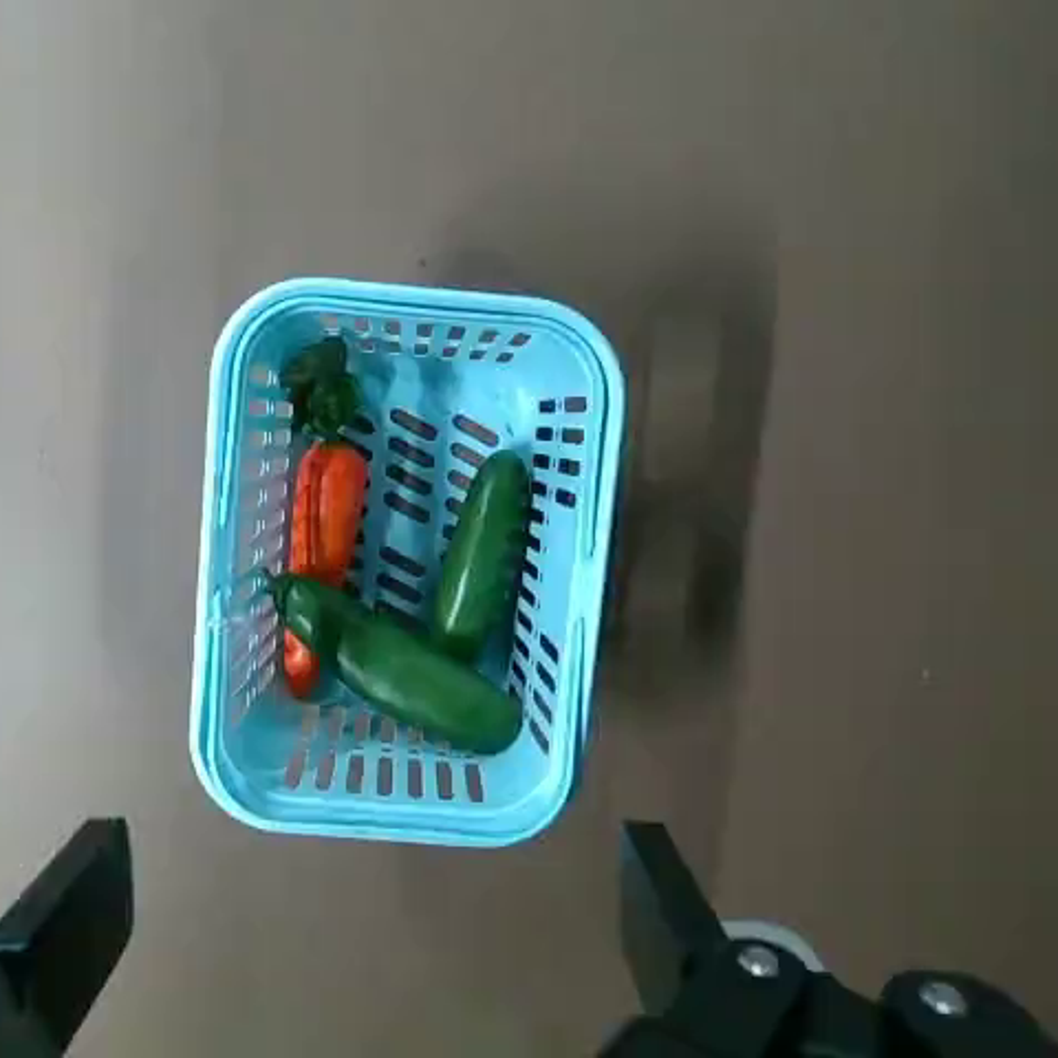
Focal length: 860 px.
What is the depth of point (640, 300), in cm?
55.3
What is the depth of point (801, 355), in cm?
56.1
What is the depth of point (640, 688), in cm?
58.7
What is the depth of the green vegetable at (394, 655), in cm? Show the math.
Real span: about 4.7 cm
Opposite edges: (367, 699), (409, 632)
Span in pixels = sqrt((409 - 367)^2 + (699 - 632)^2) = 79 px
Depth = focal length * real span / span in pixels = 860 * 4.7 / 79 = 51.2 cm
